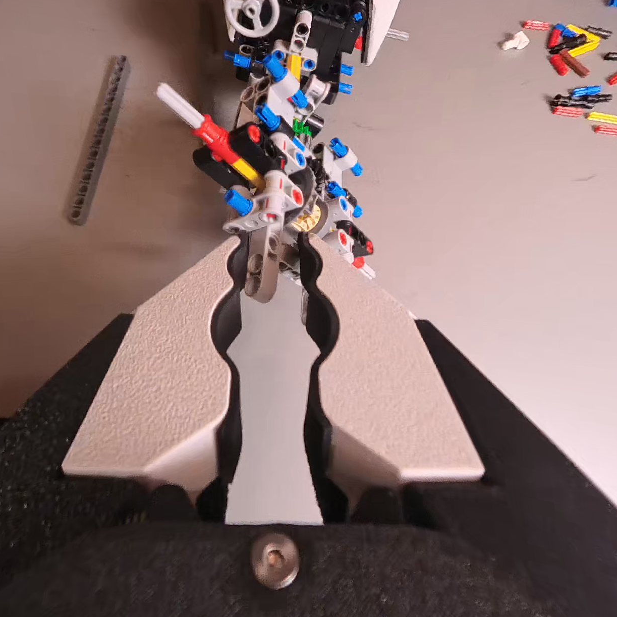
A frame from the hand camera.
- At what distance from the camera does the surface at (x=455, y=148) appear in cm? A rough figure will do.
- 25 cm
- Estimate how far from the lens the surface at (x=44, y=72) is. Measure in cm. A rough figure will do.
- 24 cm
- At what distance from the camera does the surface at (x=609, y=260) appear in cm? A rough figure will do.
- 24 cm
- please estimate depth for the surface at (x=558, y=86)
Measure in cm. A rough figure will do.
- 27 cm
- What is the direct line distance between the surface at (x=44, y=72) and the surface at (x=232, y=141) in cm? A rough figure will do.
- 21 cm
- The surface at (x=222, y=452) is how far from the camera in cm? A rough figure will do.
- 7 cm
